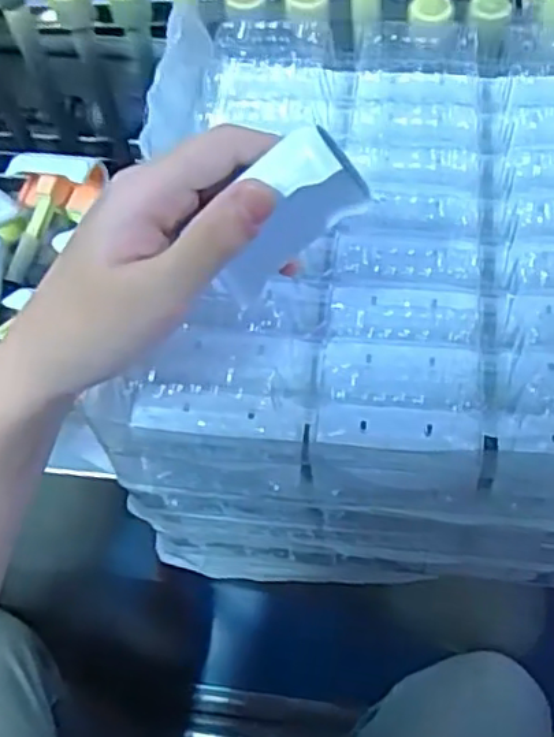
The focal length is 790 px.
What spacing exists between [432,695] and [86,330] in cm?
50.4

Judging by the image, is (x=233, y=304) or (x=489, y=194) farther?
(x=489, y=194)

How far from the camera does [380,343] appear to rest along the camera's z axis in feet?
1.18

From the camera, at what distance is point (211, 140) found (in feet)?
0.99

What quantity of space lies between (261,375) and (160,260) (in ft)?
0.27

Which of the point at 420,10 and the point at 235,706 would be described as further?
the point at 235,706

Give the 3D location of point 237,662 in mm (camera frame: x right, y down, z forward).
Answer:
(-56, 442, 1221)

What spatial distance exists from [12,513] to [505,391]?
0.730 feet

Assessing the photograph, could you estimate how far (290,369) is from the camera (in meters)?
0.36

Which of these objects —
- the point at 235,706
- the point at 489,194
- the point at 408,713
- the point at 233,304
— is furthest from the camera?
the point at 235,706

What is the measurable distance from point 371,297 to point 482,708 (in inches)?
17.53

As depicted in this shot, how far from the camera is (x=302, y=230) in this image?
313 mm

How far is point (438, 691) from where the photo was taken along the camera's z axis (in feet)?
2.18

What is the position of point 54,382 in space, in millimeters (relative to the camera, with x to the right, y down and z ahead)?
(-86, 5, 319)

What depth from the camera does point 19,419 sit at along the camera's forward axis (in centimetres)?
33.3

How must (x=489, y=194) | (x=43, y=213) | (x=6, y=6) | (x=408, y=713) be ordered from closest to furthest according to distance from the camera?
(x=489, y=194) < (x=6, y=6) < (x=43, y=213) < (x=408, y=713)

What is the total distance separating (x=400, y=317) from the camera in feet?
1.21

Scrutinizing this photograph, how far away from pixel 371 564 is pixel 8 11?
40.5 centimetres

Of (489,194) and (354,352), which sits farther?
(489,194)

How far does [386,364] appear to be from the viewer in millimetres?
356

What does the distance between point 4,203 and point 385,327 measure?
0.35 meters

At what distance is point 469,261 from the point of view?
379 mm

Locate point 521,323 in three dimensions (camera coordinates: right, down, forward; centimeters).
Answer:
(11.3, -2.1, 35.5)
